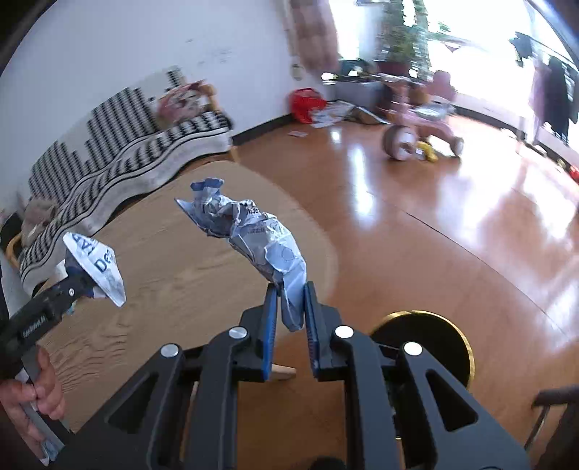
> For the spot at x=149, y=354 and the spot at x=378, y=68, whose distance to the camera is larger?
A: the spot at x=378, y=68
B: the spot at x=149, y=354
A
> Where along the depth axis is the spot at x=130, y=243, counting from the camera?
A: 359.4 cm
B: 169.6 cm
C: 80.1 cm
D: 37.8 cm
D
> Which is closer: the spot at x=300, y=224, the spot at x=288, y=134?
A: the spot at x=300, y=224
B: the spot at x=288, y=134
A
